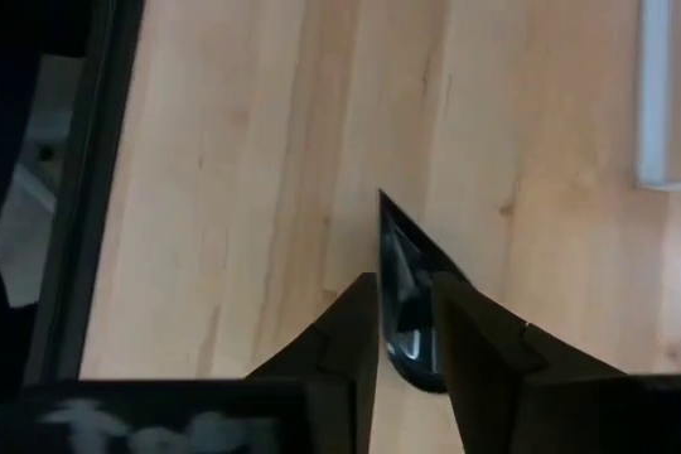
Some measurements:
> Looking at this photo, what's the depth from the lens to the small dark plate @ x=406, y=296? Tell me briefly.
Roughly 180 millimetres.
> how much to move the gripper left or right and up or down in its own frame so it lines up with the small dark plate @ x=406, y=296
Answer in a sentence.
Move the gripper 3 millimetres to the right and 37 millimetres down.
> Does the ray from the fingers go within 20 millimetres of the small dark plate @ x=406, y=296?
no
